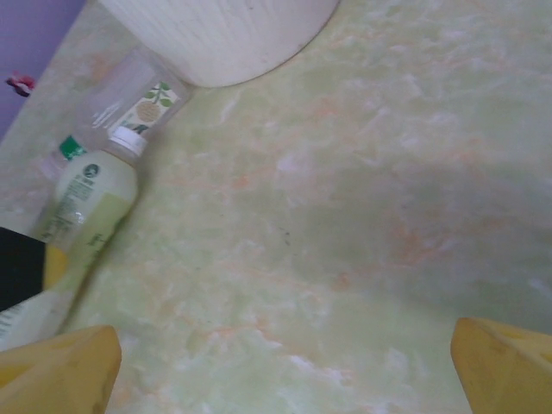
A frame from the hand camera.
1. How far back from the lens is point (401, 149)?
Around 24.3cm.
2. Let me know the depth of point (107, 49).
Around 47.5cm.
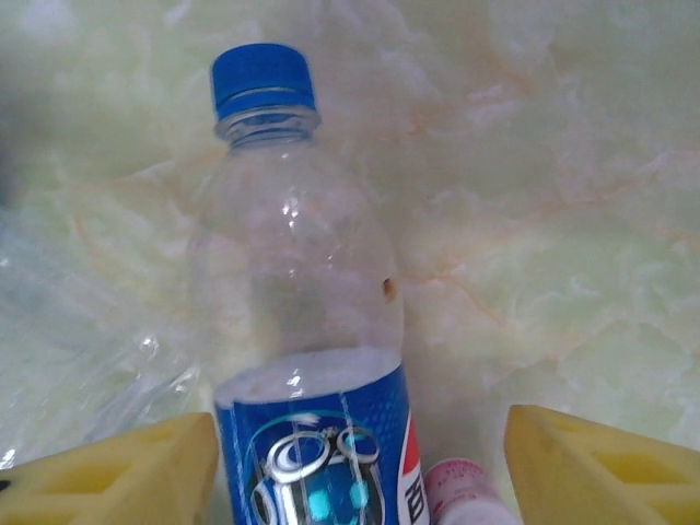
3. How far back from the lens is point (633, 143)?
Around 16.1cm.
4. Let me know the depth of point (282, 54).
Around 11.9cm.
